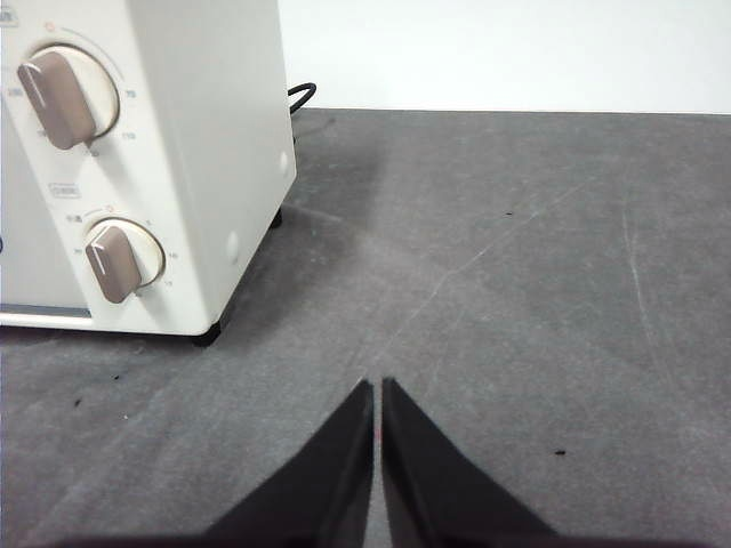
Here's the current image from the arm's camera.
- farther from viewpoint point column 708, row 414 vs point column 129, row 55: point column 708, row 414
- point column 144, row 530 ↔ point column 533, row 433 distance: 0.18 meters
- point column 33, row 85 distance to camera: 0.19 meters
